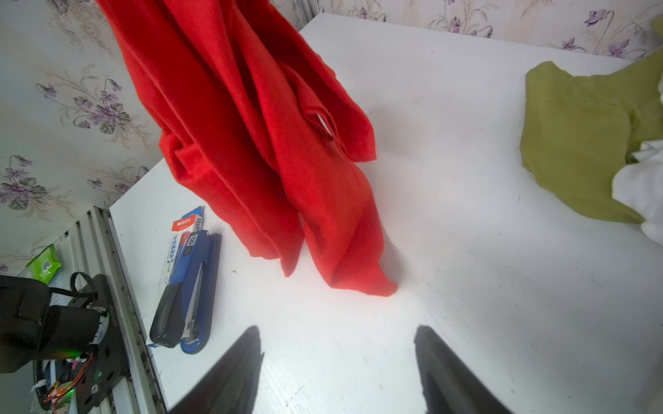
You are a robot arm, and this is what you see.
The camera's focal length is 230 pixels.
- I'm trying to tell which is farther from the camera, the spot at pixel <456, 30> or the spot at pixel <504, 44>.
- The spot at pixel <456, 30>, I'd say.
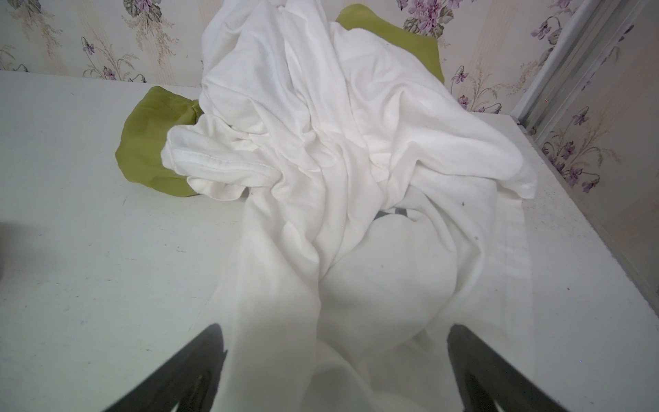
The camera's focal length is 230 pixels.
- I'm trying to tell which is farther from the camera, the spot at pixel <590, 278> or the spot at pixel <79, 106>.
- The spot at pixel <79, 106>, I'd say.
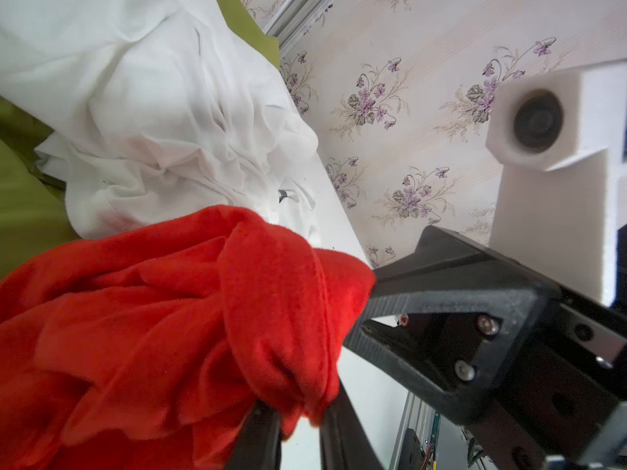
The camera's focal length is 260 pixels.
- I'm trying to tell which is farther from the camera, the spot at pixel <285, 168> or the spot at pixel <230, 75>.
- The spot at pixel <285, 168>, I'd say.
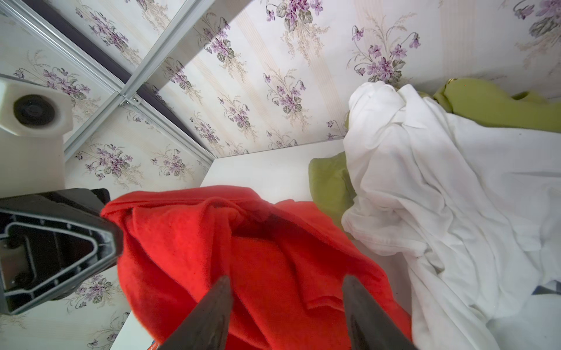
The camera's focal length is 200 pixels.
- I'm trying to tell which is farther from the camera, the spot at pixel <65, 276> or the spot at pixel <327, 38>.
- The spot at pixel <327, 38>, I'd say.
